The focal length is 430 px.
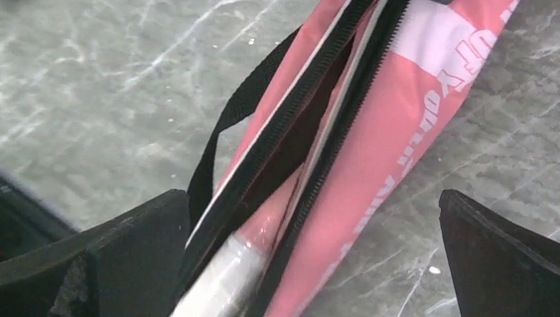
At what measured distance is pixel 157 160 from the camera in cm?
36.0

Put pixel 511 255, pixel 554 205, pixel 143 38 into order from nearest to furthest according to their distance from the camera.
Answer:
pixel 511 255 < pixel 554 205 < pixel 143 38

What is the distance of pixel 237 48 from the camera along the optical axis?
0.34 m

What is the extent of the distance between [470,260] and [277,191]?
0.268 feet

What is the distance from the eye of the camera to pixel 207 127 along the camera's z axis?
1.140ft

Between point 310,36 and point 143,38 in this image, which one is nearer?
point 310,36

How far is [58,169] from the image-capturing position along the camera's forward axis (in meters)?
0.38

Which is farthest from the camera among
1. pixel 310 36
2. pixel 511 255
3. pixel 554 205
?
pixel 554 205

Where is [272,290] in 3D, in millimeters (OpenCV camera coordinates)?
(-2, 52, 172)

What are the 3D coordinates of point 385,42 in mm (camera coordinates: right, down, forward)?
(41, -45, 163)

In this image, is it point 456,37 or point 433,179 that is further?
point 433,179

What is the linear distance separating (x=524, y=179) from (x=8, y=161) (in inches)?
16.49

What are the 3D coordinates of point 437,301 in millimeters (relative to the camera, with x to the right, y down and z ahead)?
(117, 106, 311)

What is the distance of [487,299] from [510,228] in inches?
0.74

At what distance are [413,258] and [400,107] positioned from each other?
17.7cm

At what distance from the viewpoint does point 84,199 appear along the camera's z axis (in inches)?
14.86

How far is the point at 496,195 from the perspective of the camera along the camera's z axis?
0.974ft

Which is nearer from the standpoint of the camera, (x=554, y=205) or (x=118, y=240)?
(x=118, y=240)

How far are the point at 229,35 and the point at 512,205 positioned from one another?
0.813 ft

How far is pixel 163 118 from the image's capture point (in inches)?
14.03

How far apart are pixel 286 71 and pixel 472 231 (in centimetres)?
9.6

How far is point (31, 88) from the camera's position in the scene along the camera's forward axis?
1.261 ft

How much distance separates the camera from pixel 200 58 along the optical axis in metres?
0.35
